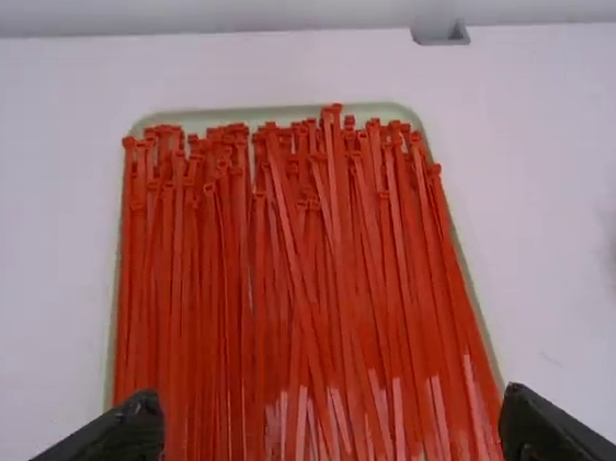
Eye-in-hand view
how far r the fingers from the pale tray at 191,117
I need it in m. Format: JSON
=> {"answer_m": 0.352}
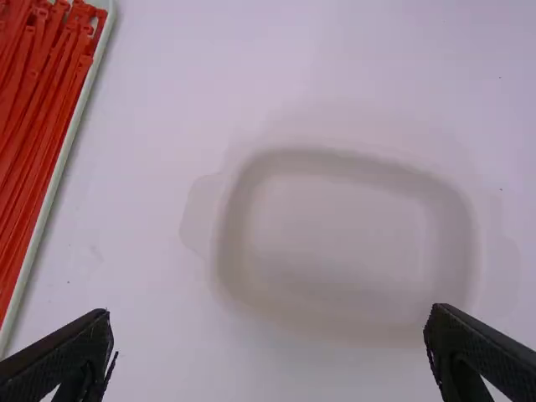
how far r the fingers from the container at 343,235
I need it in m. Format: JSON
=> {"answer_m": 0.189}
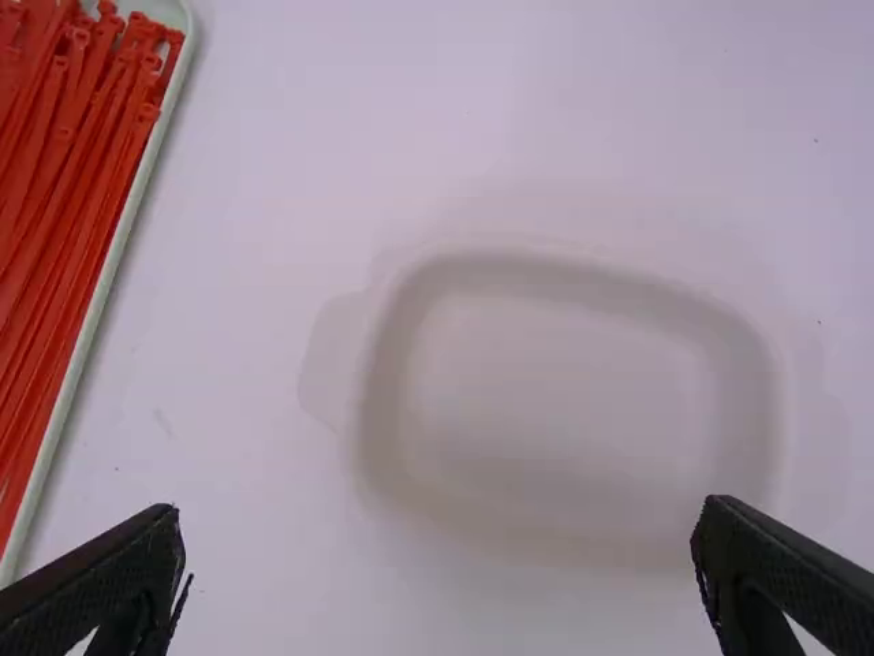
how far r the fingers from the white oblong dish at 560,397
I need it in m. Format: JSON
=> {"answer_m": 0.187}
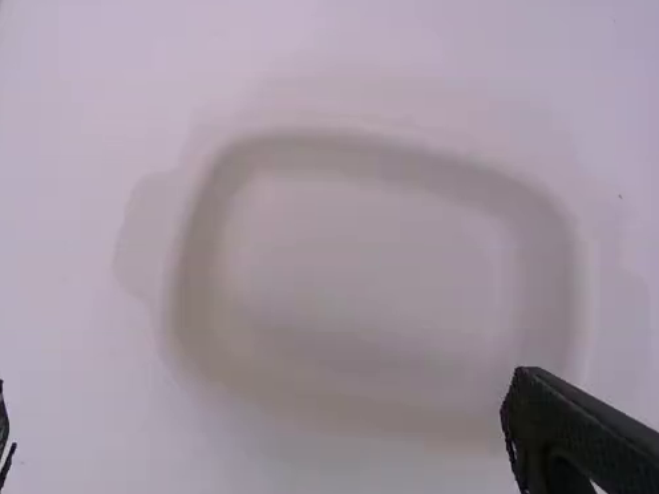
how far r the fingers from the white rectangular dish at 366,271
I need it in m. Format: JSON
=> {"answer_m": 0.187}
